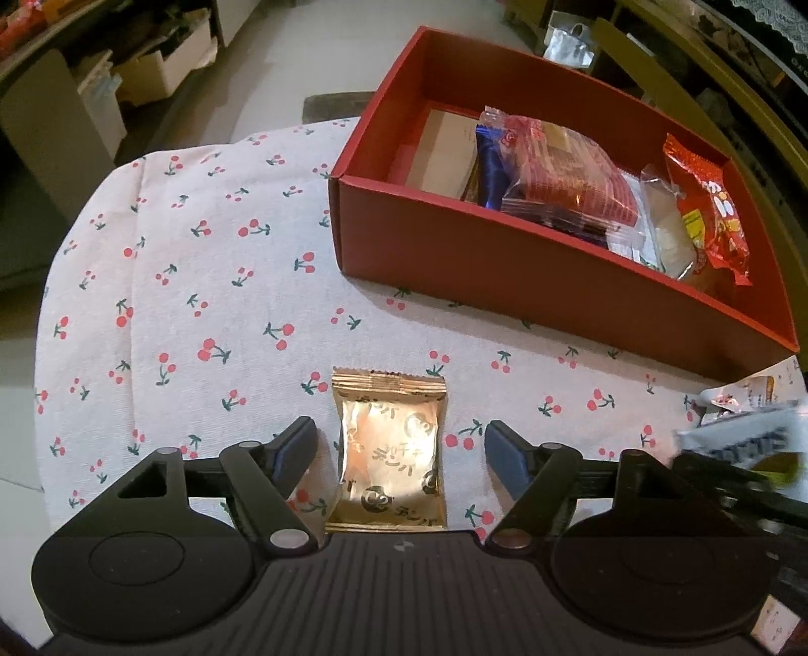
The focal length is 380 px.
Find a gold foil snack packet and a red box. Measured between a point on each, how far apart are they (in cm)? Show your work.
Gold foil snack packet: at (391, 415), depth ≈ 14.9 cm
Red box: at (397, 235), depth ≈ 15.1 cm
Gap in the image plane ≈ 7.3 cm
Depth gap = 15.1 - 14.9 = 0.2 cm
Straight-line distance = √(gap in the image plane² + depth gap²) = √(7.3² + 0.2²) = 7.3 cm
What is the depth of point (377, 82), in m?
0.732
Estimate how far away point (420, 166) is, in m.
0.226
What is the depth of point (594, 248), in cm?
13.1
